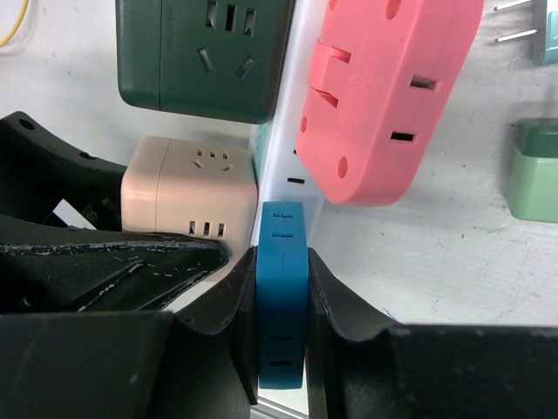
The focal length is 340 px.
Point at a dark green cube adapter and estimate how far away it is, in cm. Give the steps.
Pixel: (196, 57)
Opposite edges: (118, 61), (282, 61)
Size in the image = 282 − 118 = 164 px
Actual size ≈ 6.1 cm
Distance from the camera = focal length × actual size / size in the image = 340 × 6.1 / 164 = 12.6 cm
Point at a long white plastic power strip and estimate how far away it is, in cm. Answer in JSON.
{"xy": [283, 179], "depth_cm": 14.7}
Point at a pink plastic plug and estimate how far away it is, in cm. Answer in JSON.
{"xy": [388, 58], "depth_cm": 8.5}
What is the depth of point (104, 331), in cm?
3.3
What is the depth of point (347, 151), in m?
0.100
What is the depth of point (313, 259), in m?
0.126
